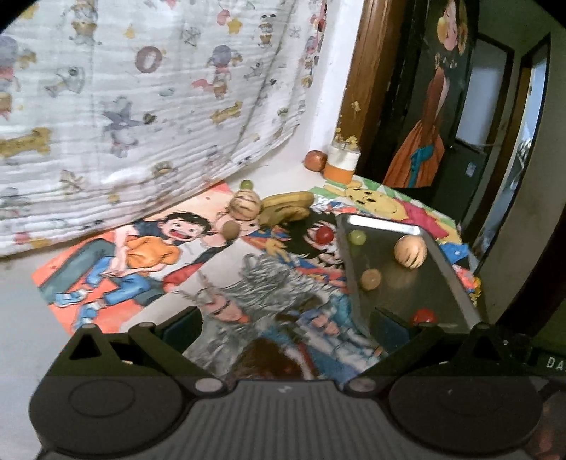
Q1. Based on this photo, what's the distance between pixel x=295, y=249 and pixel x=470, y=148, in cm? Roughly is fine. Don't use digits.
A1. One hundred ninety-six centimetres.

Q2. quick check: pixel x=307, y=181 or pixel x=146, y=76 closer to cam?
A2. Pixel x=146, y=76.

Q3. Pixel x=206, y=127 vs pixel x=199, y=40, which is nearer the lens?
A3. Pixel x=199, y=40.

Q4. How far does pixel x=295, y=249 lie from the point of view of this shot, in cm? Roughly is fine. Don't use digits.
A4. Thirty-eight centimetres.

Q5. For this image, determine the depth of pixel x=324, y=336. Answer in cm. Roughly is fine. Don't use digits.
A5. Twenty-five centimetres.

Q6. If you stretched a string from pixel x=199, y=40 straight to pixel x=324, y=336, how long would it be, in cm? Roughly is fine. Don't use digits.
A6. Thirty-nine centimetres.

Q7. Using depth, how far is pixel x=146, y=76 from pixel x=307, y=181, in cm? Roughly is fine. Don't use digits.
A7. Forty-eight centimetres.

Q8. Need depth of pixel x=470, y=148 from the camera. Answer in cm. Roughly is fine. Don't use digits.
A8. One hundred fifty-four centimetres.

